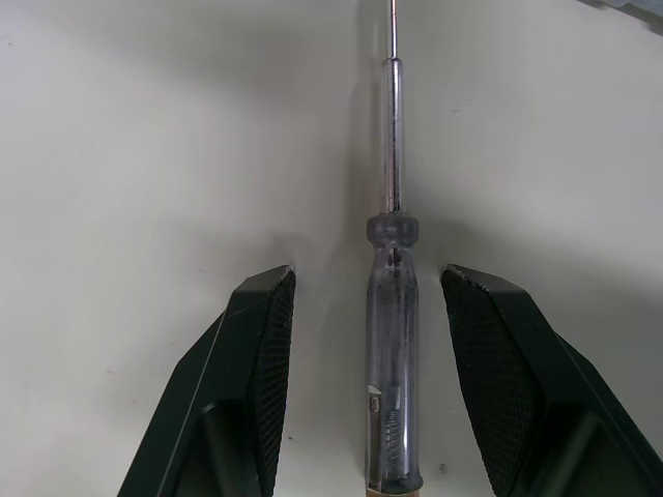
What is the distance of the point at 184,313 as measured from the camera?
0.097 metres

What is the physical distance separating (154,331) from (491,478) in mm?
79

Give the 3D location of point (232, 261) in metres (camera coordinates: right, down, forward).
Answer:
(-0.024, 0.003, 0.098)

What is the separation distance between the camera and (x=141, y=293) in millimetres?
97

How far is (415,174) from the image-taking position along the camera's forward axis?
0.099 metres

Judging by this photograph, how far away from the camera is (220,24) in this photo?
0.330ft

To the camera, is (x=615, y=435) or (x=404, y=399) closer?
(x=615, y=435)

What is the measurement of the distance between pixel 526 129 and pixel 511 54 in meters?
0.019

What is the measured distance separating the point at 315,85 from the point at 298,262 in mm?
44

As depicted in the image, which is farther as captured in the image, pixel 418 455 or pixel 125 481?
pixel 418 455

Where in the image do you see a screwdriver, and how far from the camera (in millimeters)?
(391, 393), 93 millimeters

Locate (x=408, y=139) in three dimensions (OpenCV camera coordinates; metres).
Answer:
(0.019, -0.027, 0.099)

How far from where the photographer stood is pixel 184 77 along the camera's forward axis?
0.328 feet

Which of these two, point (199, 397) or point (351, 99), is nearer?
point (199, 397)

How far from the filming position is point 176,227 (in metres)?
0.098

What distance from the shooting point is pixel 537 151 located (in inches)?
3.90

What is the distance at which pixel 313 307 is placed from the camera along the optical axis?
0.318 ft

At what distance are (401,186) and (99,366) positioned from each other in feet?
0.273
